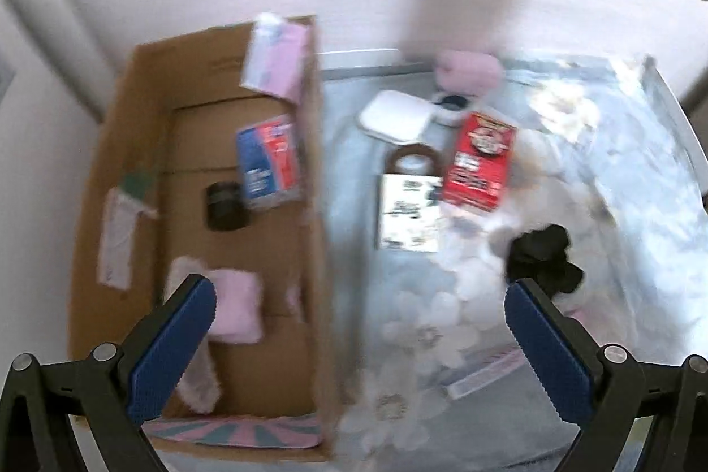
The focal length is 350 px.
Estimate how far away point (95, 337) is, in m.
0.177
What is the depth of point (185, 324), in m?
0.085
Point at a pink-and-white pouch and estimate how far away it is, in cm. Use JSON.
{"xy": [275, 61], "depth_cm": 30.4}
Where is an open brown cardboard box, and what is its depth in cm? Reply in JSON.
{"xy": [147, 150], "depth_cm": 28.3}
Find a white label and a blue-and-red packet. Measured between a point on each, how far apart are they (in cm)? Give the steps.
White label: pixel (409, 196), depth ≈ 30.4 cm
Blue-and-red packet: pixel (271, 161), depth ≈ 29.9 cm
Difference in the image plane ≈ 12.6 cm
Depth difference = 30.4 − 29.9 = 0.5 cm
Straight-line distance = √(difference in the image plane² + depth difference²) = √(12.6² + 0.5²) = 12.6 cm
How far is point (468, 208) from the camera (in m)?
0.318
